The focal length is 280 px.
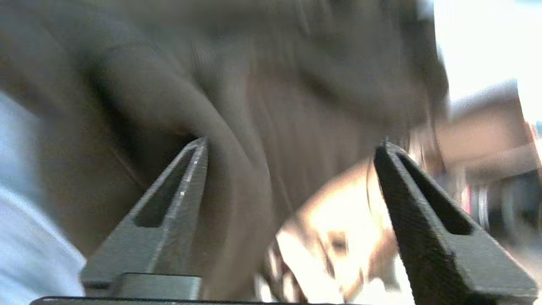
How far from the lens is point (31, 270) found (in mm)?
192

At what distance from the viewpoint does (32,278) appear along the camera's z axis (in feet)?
0.630
